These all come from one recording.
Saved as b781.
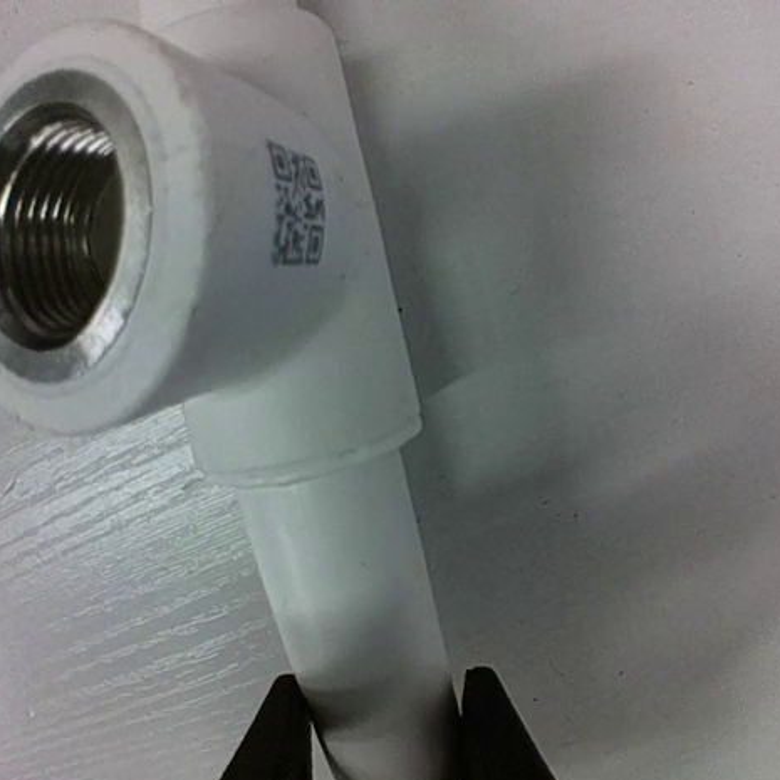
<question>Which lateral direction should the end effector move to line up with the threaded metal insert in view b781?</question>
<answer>left</answer>
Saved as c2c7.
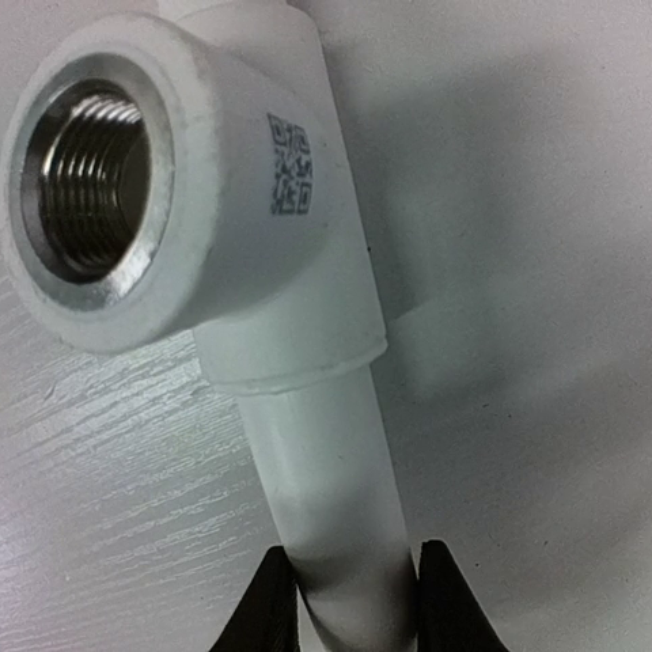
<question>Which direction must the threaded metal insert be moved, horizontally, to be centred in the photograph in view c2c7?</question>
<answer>right</answer>
